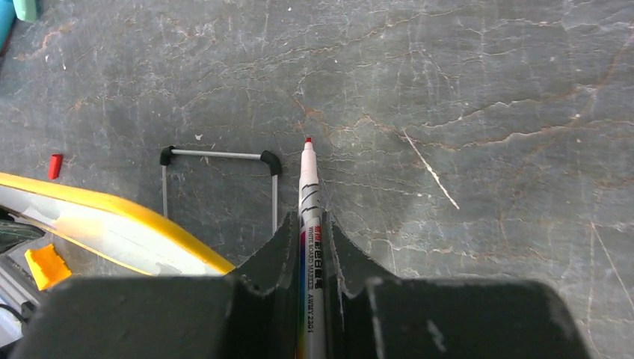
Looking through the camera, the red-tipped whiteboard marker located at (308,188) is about 0.152 m away.
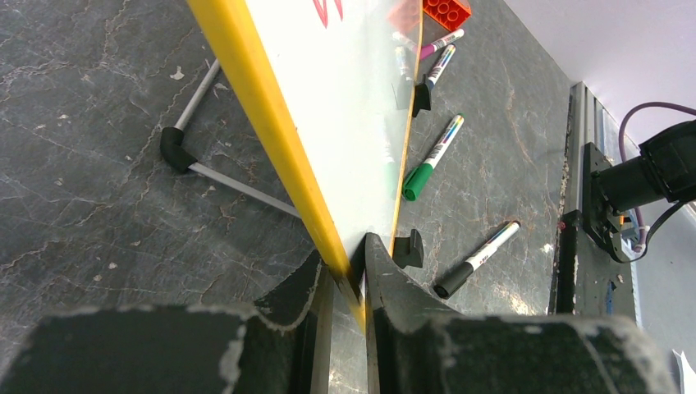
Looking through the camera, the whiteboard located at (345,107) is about 0.099 m away.
